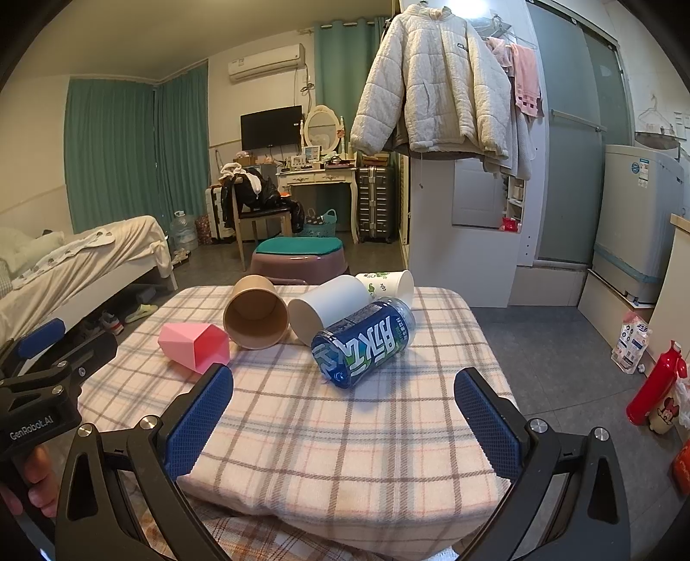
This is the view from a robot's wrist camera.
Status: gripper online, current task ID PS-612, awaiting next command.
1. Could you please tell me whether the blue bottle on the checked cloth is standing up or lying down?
The blue bottle is lying on its side.
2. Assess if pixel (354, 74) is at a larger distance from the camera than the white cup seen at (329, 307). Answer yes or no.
Yes.
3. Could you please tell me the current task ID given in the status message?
The current task ID is PS-612.
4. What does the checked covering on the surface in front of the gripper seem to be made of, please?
Woven fabric
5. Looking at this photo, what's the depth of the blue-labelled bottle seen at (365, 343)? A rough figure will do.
~26 centimeters.
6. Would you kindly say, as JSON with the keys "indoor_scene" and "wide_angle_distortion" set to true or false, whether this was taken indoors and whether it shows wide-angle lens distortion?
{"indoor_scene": true, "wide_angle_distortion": true}
